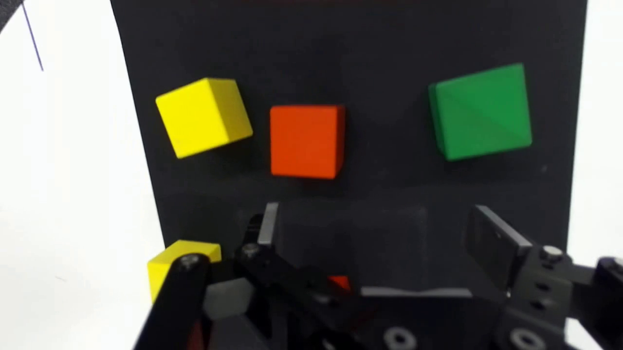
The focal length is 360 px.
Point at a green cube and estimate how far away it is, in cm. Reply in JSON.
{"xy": [482, 113], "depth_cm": 22.2}
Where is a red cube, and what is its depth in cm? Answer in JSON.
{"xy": [303, 140], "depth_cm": 25.5}
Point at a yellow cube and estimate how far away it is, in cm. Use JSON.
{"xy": [194, 119], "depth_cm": 27.1}
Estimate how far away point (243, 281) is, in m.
0.111
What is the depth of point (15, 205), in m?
0.414
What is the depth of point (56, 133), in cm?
37.4
